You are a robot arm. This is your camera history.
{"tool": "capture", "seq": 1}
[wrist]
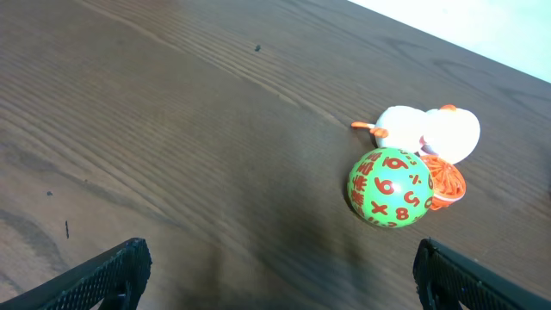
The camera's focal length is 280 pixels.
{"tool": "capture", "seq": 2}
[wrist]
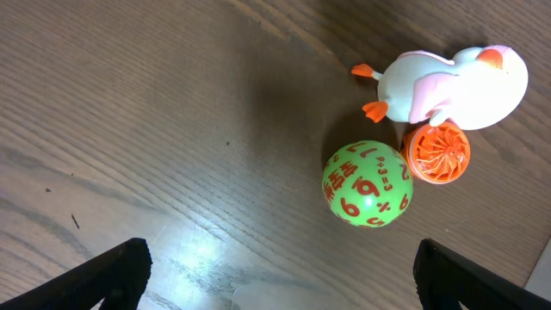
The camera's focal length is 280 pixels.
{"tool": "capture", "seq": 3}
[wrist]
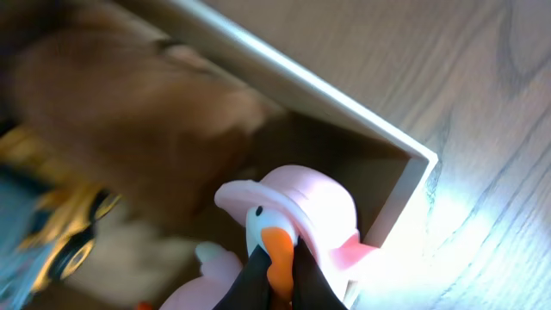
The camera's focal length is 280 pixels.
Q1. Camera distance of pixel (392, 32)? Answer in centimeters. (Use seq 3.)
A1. About 19.2 centimetres

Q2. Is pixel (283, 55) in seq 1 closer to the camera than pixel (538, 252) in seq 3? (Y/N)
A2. N

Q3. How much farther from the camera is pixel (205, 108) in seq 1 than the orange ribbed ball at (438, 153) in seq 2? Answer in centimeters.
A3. 6.7 centimetres

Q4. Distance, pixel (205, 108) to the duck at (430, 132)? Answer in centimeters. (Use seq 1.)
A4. About 22.6 centimetres

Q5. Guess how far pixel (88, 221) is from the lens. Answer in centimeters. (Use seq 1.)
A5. About 20.2 centimetres

